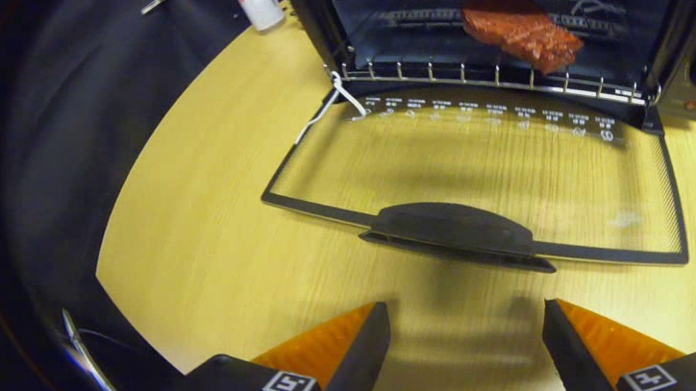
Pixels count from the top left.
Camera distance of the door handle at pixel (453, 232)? Estimated at 14.0 centimeters.
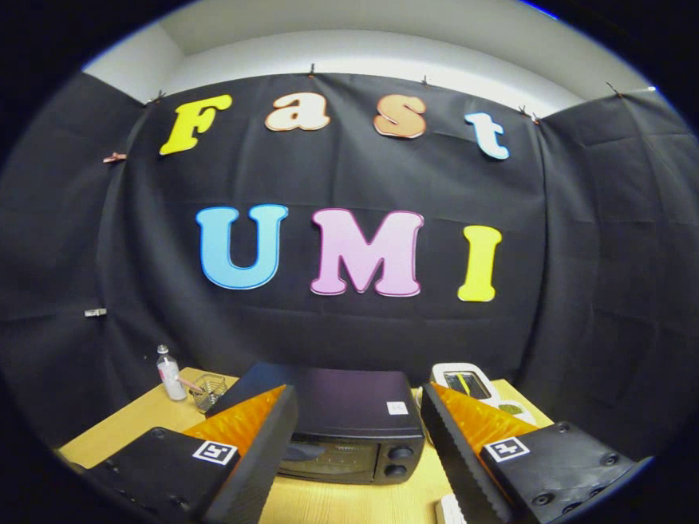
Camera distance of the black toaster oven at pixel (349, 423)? Estimated at 28.8 centimeters.
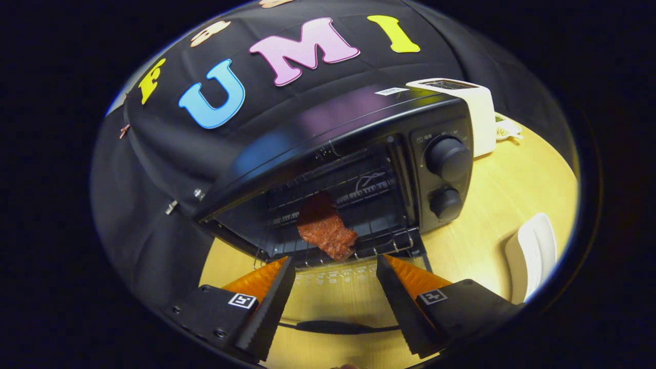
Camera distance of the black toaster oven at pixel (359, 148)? Estimated at 9.7 centimeters.
